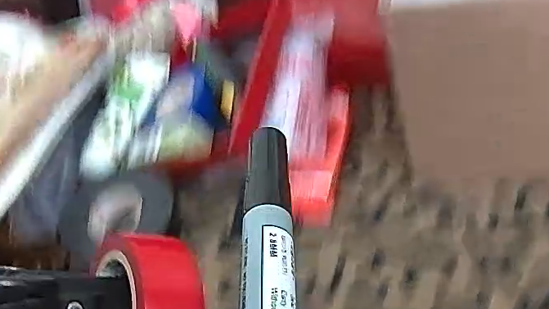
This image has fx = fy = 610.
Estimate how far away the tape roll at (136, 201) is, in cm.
39.2
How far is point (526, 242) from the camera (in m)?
0.283
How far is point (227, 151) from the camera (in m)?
0.360
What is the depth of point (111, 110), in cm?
43.1
